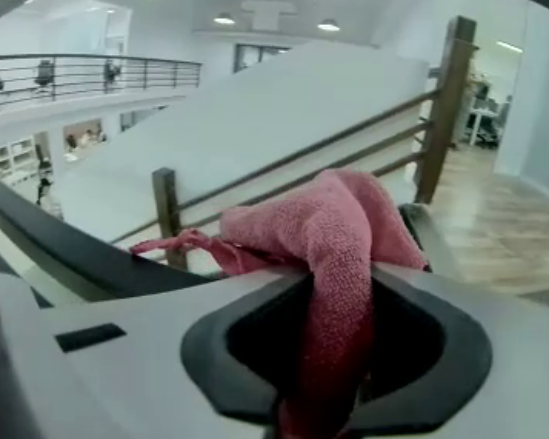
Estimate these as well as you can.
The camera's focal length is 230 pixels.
(1) What distance separates the surface at (x=539, y=110) from the camera? Measure in metres. Roughly is fine.
Solution: Approx. 1.6 metres
(2) What distance separates the surface at (x=437, y=45) from the camera? Measure in metres. Roughly is fine.
Solution: Approx. 1.7 metres
(3) What distance separates the surface at (x=166, y=150) from the camera? Measure in metres. Roughly is fine.
Solution: Approx. 2.1 metres
(4) What distance separates the surface at (x=548, y=127) from the camera? Measure in metres. Roughly is fine.
Solution: Approx. 1.6 metres
(5) What distance separates the surface at (x=316, y=94) from the camera? Measure in metres. Roughly is fine.
Solution: Approx. 1.4 metres
(6) What distance separates the surface at (x=128, y=208) from the camera? Measure in metres. Roughly is fine.
Solution: Approx. 2.6 metres
(7) For this image, determine the depth of the surface at (x=420, y=219). Measure in metres. Roughly is fine.
Solution: Approx. 1.3 metres
(8) How long would a straight line from the surface at (x=437, y=45) to the surface at (x=548, y=127) be? Measure in metres. Roughly is fine.
Solution: Approx. 2.0 metres
